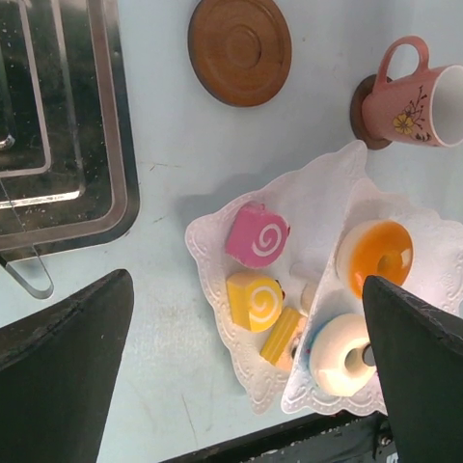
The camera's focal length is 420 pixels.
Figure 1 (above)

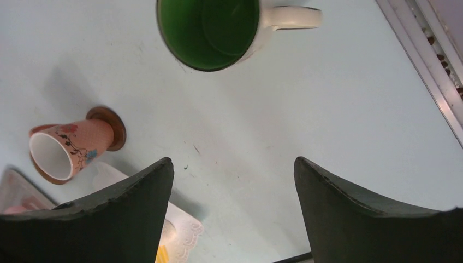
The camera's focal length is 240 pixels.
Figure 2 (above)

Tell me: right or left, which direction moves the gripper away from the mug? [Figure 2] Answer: right
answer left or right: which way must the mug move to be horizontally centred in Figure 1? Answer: left
